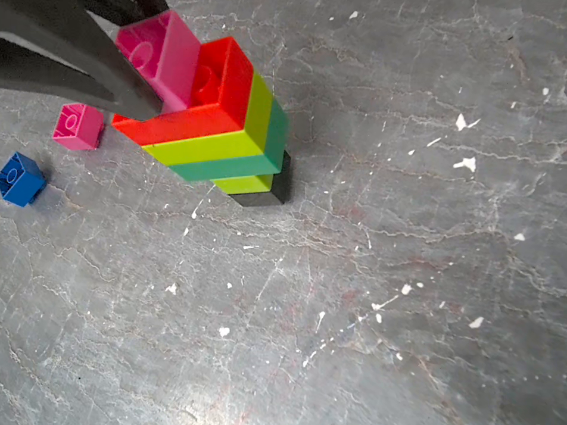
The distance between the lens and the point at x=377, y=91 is 264 mm.
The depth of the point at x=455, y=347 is 194 mm.
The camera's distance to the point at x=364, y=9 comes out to 290 mm.
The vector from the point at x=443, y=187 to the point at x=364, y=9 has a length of 138 mm.
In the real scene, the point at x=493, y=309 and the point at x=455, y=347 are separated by 26 mm, point to point.
